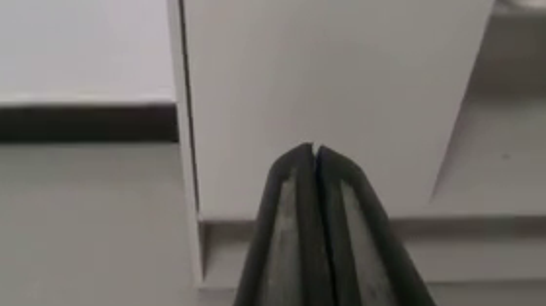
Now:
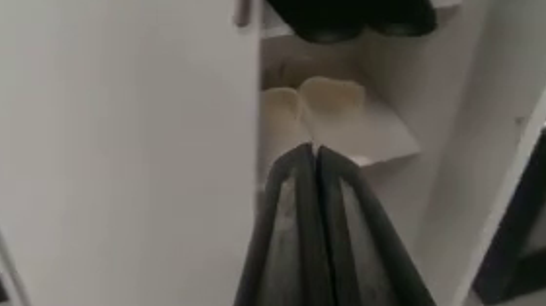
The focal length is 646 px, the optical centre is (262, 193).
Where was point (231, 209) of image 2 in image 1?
out of view
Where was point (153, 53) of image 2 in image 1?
out of view
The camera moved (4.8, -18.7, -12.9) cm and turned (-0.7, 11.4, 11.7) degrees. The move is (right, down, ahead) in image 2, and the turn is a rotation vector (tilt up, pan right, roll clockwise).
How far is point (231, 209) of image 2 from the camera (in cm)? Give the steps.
In image 1: out of view, so can't triangulate
Estimated depth ≈ 60.0 cm
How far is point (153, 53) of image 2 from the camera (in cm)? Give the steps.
In image 1: out of view, so can't triangulate
Estimated depth ≈ 45.0 cm
